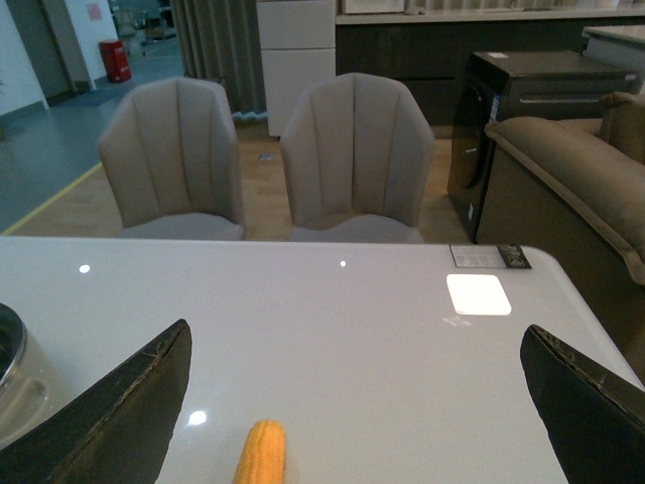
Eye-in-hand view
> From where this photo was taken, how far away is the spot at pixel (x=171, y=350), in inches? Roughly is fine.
3 in
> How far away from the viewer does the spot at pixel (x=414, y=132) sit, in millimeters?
1078 mm
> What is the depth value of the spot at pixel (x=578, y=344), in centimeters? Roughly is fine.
57 cm
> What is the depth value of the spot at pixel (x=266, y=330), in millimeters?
597 mm
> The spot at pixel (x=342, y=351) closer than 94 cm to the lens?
yes
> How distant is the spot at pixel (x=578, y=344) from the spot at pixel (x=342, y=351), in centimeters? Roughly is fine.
34 cm
